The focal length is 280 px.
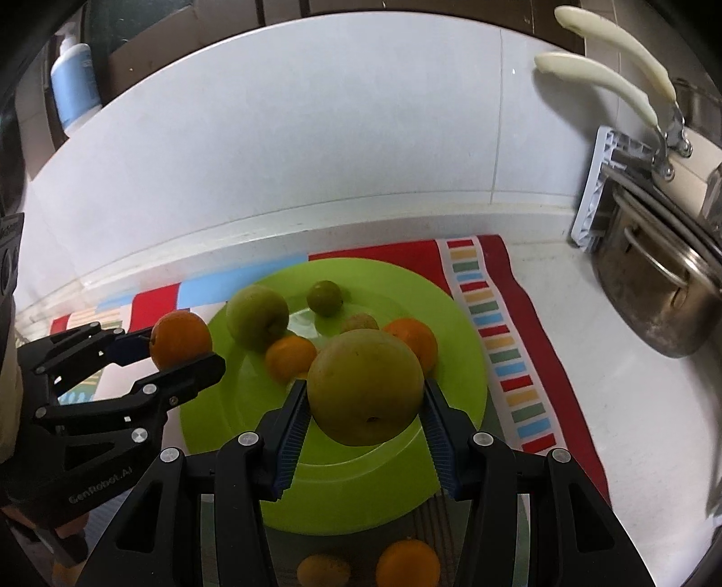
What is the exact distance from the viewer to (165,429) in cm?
16.8

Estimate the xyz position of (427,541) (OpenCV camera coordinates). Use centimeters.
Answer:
(3.5, 13.0, 11.3)

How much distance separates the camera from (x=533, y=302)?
0.227 meters

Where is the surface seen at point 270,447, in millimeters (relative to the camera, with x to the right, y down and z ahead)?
(-29, 42, 74)

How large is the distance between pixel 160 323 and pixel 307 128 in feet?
0.632

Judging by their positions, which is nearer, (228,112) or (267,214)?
(228,112)

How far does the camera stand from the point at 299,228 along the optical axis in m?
0.261

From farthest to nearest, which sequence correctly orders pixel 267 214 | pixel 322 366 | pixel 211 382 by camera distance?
pixel 267 214 → pixel 211 382 → pixel 322 366

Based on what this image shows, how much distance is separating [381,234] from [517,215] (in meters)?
0.156

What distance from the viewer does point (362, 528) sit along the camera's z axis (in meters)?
0.109

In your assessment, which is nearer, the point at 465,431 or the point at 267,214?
the point at 465,431

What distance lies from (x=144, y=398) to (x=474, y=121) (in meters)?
0.312

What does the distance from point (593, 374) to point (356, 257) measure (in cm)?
23.8

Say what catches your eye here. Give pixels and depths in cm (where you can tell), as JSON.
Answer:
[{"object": "big yellow-green fruit", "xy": [365, 385], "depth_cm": 9.5}, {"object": "plate", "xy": [456, 316], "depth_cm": 19.9}, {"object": "soap bottle", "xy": [75, 86]}]

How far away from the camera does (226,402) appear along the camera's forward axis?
0.574 ft

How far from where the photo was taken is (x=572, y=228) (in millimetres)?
276

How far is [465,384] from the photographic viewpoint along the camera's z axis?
0.532 feet

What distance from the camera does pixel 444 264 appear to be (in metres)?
0.255
